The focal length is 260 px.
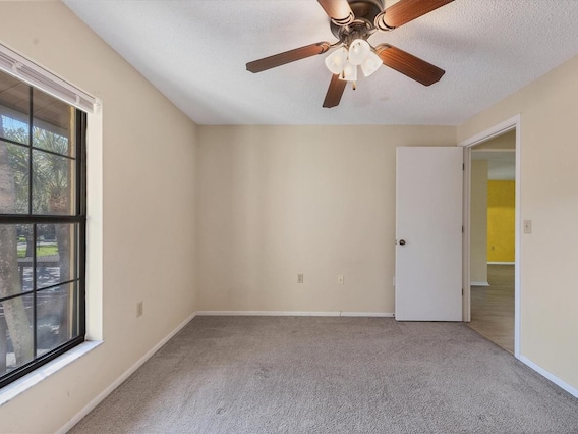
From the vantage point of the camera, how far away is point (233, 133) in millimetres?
3318

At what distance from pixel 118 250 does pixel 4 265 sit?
625 mm

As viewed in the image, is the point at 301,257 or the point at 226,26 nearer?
the point at 226,26

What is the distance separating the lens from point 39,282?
147 centimetres

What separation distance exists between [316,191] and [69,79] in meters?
2.41

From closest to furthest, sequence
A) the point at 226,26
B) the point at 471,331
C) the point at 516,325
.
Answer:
the point at 226,26 → the point at 516,325 → the point at 471,331

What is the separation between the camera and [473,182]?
4757 mm

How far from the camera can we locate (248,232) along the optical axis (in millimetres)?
3317

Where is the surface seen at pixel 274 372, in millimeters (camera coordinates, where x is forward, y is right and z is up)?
(2052, -112, -1224)

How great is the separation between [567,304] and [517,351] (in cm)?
70

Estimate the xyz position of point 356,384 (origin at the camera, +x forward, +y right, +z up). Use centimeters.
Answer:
(189, 50, -123)

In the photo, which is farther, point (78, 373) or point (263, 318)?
point (263, 318)

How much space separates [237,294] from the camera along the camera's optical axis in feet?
10.9

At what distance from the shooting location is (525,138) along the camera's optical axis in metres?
2.16

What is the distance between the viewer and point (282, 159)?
3.28m

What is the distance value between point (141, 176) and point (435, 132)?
3.29 m

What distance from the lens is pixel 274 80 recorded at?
2.16 metres

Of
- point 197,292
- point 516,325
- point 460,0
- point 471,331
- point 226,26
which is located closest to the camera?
point 460,0

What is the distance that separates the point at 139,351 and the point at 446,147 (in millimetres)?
3755

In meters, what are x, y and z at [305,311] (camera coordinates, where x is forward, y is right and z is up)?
(3.25, 0.22, -1.18)

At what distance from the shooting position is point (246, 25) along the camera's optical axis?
1536 millimetres

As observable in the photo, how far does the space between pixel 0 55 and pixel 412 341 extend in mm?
3465

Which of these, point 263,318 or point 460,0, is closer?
point 460,0
